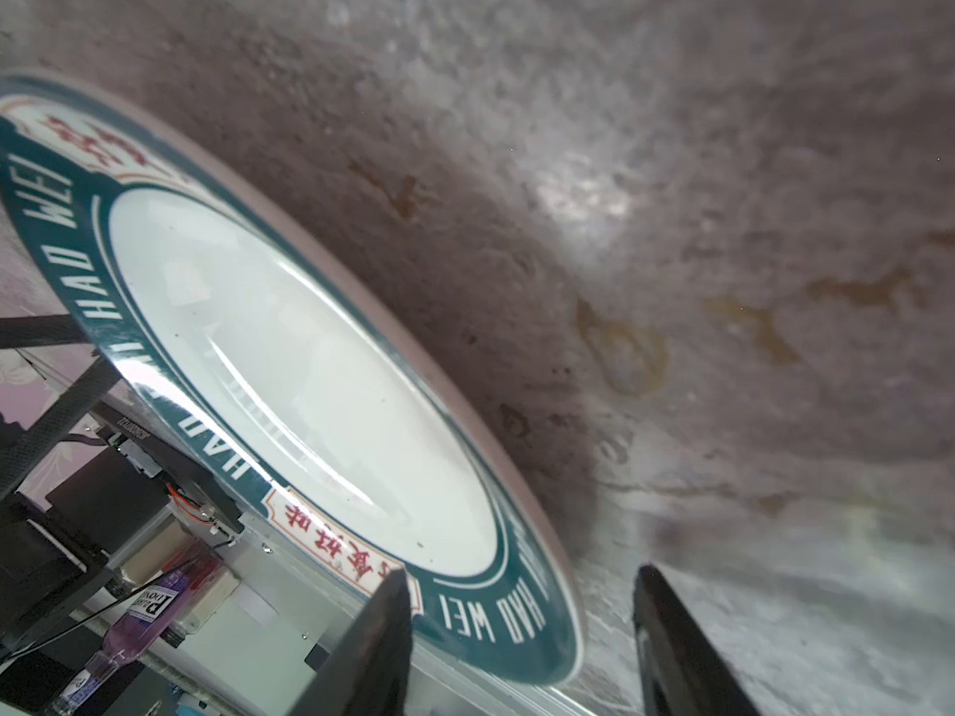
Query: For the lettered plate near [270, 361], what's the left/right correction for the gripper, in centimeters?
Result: left by 6.5 centimeters
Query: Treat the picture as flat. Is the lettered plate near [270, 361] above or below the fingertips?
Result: above
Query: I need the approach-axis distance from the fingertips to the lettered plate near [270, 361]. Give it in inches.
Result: 2.0 inches
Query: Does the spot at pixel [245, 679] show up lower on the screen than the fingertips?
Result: yes
